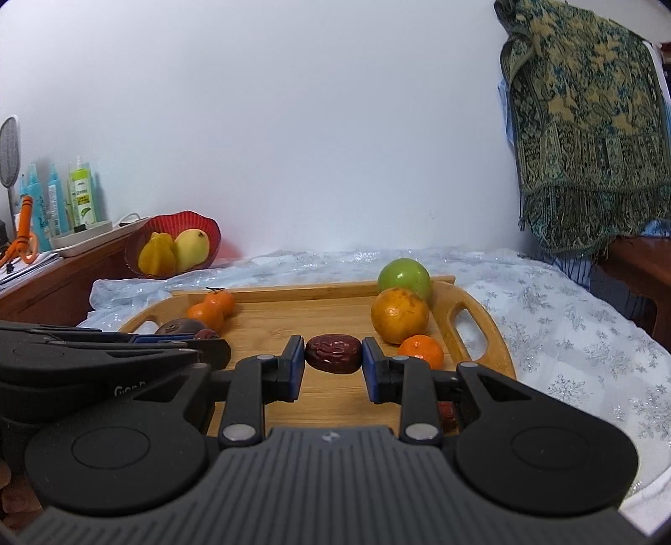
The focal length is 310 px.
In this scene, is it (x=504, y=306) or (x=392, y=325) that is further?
(x=504, y=306)

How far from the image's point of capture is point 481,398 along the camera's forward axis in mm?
67

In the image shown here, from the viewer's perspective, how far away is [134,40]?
1.862 ft

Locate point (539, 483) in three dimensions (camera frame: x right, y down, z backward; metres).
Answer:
(0.036, 0.038, -0.035)

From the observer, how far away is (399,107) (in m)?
0.611

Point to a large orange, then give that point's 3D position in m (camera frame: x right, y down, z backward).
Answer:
[399,315], at (0.057, 0.041, -0.257)

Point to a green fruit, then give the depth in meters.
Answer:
[404,275], 0.307 meters

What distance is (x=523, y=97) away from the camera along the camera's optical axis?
53.4 centimetres

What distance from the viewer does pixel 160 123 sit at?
2.129ft

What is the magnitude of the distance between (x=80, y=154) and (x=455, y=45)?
3.548 feet

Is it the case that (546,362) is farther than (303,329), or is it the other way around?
(303,329)

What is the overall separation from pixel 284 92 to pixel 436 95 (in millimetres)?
339

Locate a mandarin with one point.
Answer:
(420, 351)

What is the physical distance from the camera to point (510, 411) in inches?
2.29

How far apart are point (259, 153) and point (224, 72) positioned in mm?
232

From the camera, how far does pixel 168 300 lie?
355 millimetres

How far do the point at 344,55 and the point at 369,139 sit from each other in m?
0.209

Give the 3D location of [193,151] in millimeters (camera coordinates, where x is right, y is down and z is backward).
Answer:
(-337, -282, -670)

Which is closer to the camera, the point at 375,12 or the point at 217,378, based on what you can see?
the point at 217,378

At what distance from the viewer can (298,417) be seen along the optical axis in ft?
0.669
